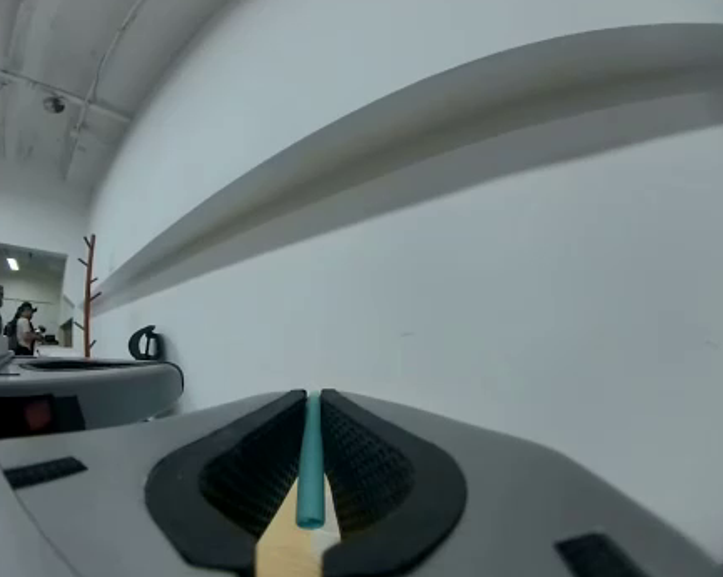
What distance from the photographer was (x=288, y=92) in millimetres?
509

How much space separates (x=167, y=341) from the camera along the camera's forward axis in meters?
0.945

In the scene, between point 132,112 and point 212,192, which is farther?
point 132,112

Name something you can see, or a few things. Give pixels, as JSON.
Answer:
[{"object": "straw", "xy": [308, 464]}]

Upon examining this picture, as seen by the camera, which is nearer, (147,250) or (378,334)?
(378,334)

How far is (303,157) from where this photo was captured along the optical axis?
0.533 m

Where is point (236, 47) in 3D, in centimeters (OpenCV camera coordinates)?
(-46.9, -99.2, 68.1)

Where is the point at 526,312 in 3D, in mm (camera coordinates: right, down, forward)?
(304, 47, 438)

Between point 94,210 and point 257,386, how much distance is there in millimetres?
2973

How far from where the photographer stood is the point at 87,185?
77.03 inches

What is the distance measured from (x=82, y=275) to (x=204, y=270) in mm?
2711

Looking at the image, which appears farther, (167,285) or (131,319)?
(131,319)

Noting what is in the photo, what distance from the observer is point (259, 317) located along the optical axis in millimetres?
701

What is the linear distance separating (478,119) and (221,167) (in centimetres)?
67.2

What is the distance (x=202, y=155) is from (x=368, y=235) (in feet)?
2.037

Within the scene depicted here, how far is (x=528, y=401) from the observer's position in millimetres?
421

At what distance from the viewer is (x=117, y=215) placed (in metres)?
1.121

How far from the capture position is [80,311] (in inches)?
73.29
